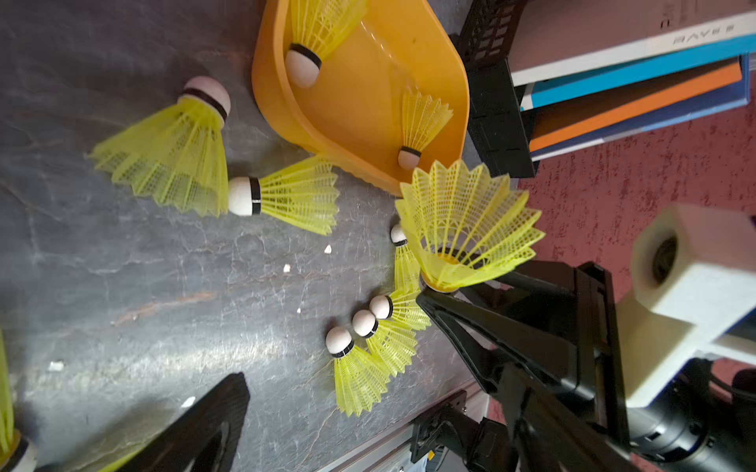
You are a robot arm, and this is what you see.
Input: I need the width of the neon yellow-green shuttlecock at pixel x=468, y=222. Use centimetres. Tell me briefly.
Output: Just about 6.0 cm.
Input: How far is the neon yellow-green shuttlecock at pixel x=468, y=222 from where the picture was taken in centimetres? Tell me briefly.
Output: Depth: 13.7 cm.
